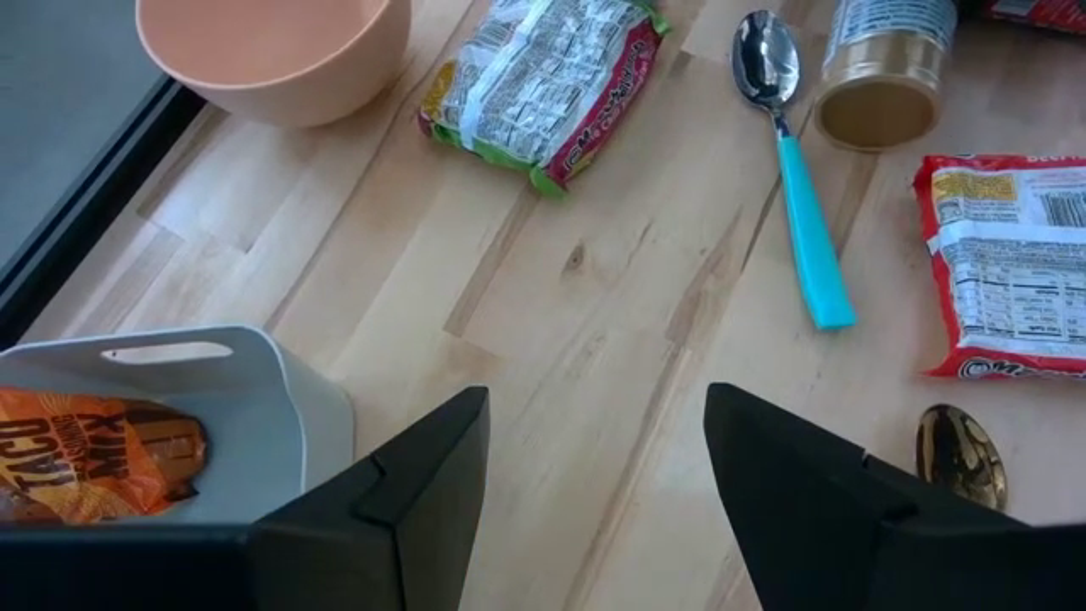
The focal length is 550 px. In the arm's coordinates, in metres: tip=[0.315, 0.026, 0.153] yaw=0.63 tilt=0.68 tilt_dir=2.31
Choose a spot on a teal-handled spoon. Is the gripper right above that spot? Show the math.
Teal-handled spoon: pixel (798, 187)
Going straight down, the gripper lands at: (602, 460)
Error right in the picture ≈ 0.109 m
Error up in the picture ≈ 0.138 m
Picture right, in the arm's axes = (cos(yaw), sin(yaw)) = (cos(0.63), sin(0.63)) = (0.808, 0.589)
Picture up, in the arm's axes = (-sin(yaw), cos(yaw)) = (-0.589, 0.808)
Move = error right × picture right + error up × picture up = 0.109 × (0.808, 0.589) + 0.138 × (-0.589, 0.808) = (0.007, 0.176) m
Goal = tip + move = (0.315, 0.026) + (0.007, 0.176) = (0.322, 0.202) m
Length of the move = √(0.007² + 0.176²) = 0.176 m
Lined up (within 0.02 m)? 0.176 ≥ 0.02, so no
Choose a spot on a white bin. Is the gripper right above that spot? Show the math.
White bin: pixel (255, 382)
Going straight down, the gripper lands at: (602, 460)
Error right in the picture ≈ -0.177 m
Error up in the picture ≈ 0.040 m
Picture right, in the arm's axes = (cos(yaw), sin(yaw)) = (cos(0.63), sin(0.63)) = (0.808, 0.589)
Picture up, in the arm's axes = (-sin(yaw), cos(yaw)) = (-0.589, 0.808)
Move = error right × picture right + error up × picture up = -0.177 × (0.808, 0.589) + 0.040 × (-0.589, 0.808) = (-0.167, -0.072) m
Goal = tip + move = (0.315, 0.026) + (-0.167, -0.072) = (0.148, -0.046) m
Length of the move = √((-0.167)² + (-0.072)²) = 0.182 m
Lined up (within 0.02 m)? 0.182 ≥ 0.02, so no
